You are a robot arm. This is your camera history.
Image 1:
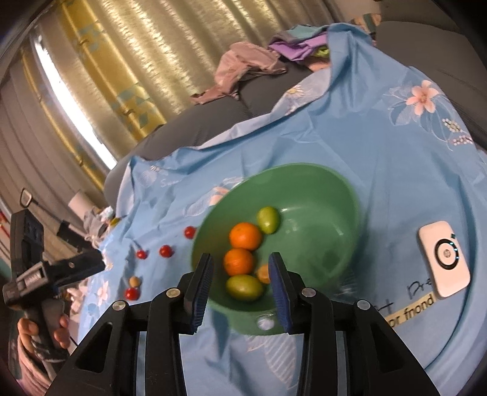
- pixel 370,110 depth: 382 mm
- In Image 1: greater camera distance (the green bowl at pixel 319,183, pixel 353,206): the green bowl at pixel 319,183
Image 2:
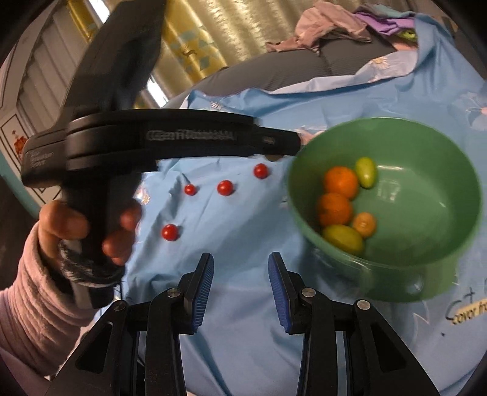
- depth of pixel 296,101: 507 mm
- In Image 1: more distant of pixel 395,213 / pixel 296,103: pixel 296,103
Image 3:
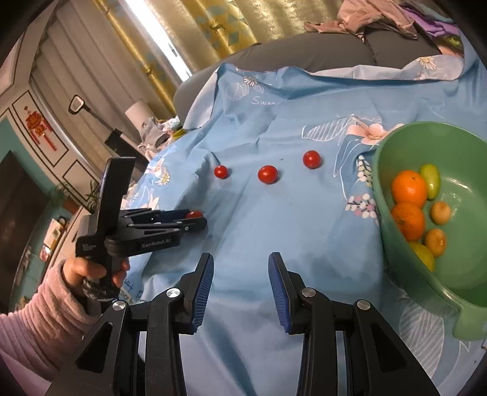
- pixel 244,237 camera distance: 239 mm
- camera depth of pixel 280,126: 364 mm
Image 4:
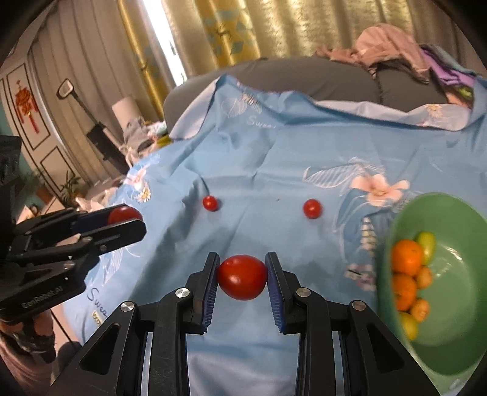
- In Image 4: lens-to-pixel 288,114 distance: 462 mm
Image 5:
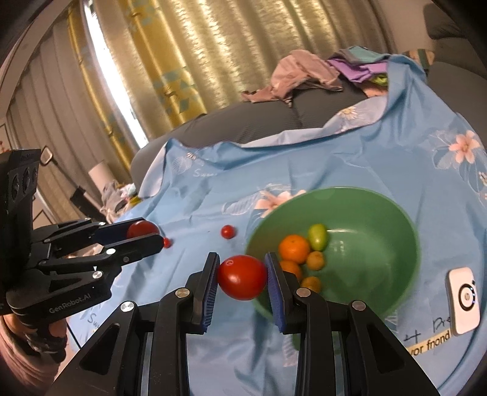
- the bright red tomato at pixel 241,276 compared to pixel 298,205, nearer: the bright red tomato at pixel 241,276
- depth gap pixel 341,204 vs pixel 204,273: 155 mm
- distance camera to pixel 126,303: 65 mm
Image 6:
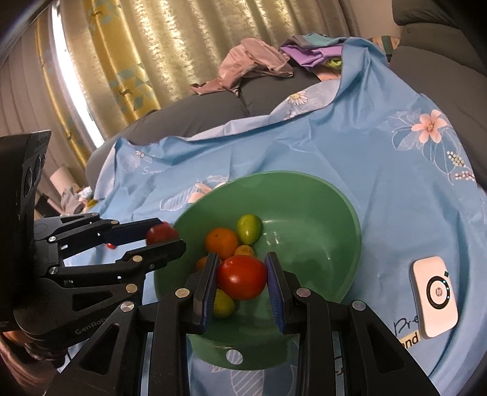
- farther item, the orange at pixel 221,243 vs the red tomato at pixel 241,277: the orange
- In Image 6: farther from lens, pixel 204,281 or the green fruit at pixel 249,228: the green fruit at pixel 249,228
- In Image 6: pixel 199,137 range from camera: 567 mm
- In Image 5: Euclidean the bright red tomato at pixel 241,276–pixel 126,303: 63 mm
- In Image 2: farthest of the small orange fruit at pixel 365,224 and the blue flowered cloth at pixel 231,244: the blue flowered cloth
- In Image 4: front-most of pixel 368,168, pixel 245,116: pixel 368,168
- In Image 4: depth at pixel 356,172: 248 mm
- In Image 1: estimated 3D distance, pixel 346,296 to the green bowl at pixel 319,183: 144 mm
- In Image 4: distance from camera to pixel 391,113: 334 mm
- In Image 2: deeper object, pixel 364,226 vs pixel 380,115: pixel 380,115
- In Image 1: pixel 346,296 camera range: 163 mm
